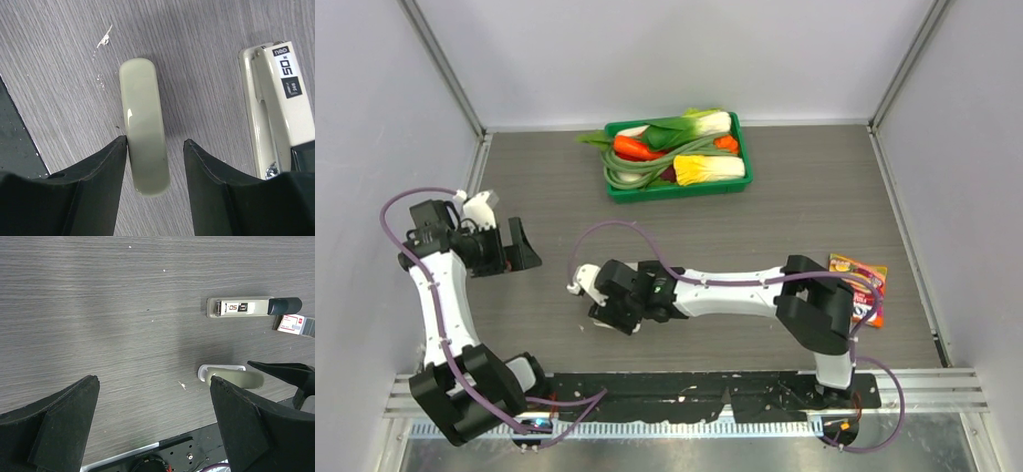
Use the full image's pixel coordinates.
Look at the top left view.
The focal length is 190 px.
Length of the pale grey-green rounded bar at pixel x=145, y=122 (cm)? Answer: 10.1cm
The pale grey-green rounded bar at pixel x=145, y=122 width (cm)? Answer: 2.7cm
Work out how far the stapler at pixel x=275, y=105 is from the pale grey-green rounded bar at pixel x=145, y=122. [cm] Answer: 10.6cm
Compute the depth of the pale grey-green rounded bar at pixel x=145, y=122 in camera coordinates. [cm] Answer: 13.8cm
